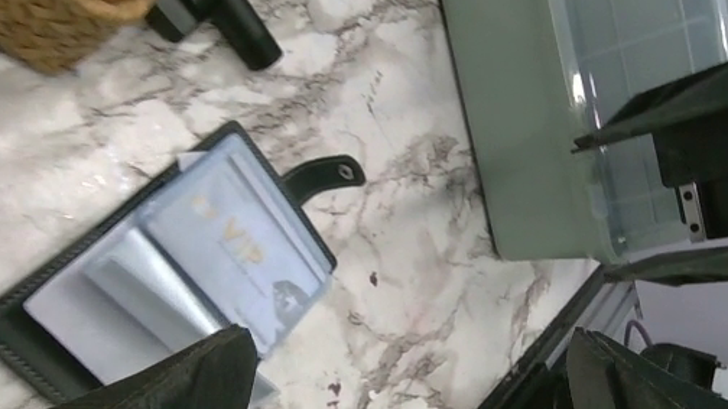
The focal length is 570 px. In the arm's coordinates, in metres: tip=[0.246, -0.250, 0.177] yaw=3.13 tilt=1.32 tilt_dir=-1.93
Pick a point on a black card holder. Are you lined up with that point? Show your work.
Black card holder: at (5, 328)
Where the gripper would land, going straight down: (118, 376)
Error right in the picture ≈ -0.047 m
Error up in the picture ≈ 0.013 m
Picture right, in the arm's axes = (cos(yaw), sin(yaw)) = (cos(3.13), sin(3.13)) = (-1.000, 0.012)
Picture up, in the arm's axes = (-sin(yaw), cos(yaw)) = (-0.012, -1.000)
Move = error right × picture right + error up × picture up = -0.047 × (-1.000, 0.012) + 0.013 × (-0.012, -1.000) = (0.047, -0.014) m
New position = tip + move = (0.246, -0.250) + (0.047, -0.014) = (0.293, -0.264) m
Distance to move = √(0.047² + (-0.014)²) = 0.049 m
Lined up (within 0.02 m)? 0.049 ≥ 0.02, so no
